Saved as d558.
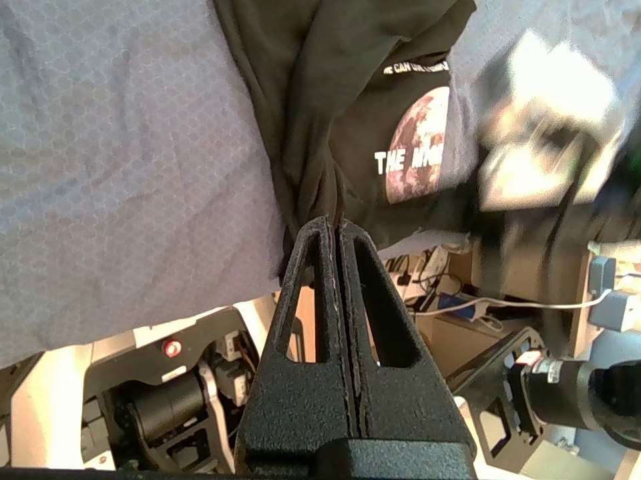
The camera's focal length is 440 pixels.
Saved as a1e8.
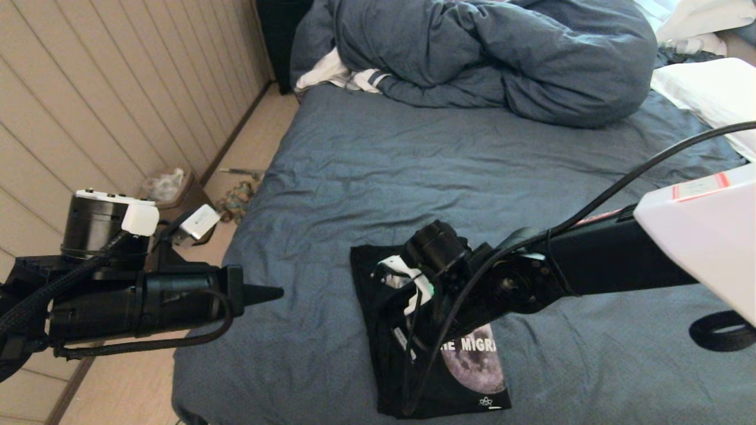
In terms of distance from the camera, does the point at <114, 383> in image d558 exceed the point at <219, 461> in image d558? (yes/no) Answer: No.
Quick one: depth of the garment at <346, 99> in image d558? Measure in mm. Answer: Roughly 310mm.
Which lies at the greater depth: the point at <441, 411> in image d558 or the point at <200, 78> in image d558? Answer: The point at <200, 78> in image d558.
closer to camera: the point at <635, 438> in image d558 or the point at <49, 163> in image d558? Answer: The point at <49, 163> in image d558.
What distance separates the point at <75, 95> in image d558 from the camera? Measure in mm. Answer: Roughly 223mm.
